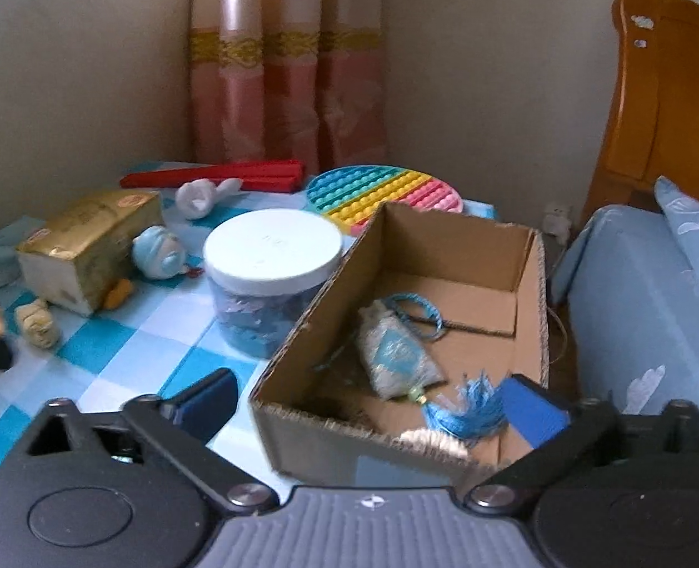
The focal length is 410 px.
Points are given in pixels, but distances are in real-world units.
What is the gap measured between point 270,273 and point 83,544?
0.732 ft

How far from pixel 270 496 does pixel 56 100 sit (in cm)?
59.0

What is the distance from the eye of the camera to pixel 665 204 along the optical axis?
79.5 centimetres

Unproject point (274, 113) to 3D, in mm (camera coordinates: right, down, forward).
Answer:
(-137, -305, 694)

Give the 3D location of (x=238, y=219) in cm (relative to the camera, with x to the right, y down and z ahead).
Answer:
(-8.7, -5.0, 31.4)

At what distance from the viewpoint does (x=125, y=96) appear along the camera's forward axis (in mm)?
546

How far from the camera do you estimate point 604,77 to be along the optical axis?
2.933ft

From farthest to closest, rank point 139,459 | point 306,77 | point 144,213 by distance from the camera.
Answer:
point 306,77
point 144,213
point 139,459

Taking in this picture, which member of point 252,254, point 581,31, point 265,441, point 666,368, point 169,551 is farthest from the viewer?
point 581,31

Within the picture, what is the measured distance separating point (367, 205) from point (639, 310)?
0.553 metres

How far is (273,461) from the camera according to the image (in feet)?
0.678

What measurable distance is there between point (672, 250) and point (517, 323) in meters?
0.720

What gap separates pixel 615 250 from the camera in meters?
0.786

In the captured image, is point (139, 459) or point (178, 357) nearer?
point (139, 459)

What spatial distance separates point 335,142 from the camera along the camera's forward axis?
861 millimetres

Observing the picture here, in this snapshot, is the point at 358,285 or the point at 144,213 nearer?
the point at 358,285

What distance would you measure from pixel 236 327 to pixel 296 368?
0.081 meters

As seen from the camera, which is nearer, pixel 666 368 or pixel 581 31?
pixel 666 368

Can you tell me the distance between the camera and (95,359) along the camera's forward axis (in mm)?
275

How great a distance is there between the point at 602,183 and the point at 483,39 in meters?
0.508

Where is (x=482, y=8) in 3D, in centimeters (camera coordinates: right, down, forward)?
(35.0, -75.0, 90.2)

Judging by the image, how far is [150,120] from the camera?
2.055 ft

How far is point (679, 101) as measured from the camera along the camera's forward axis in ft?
2.431
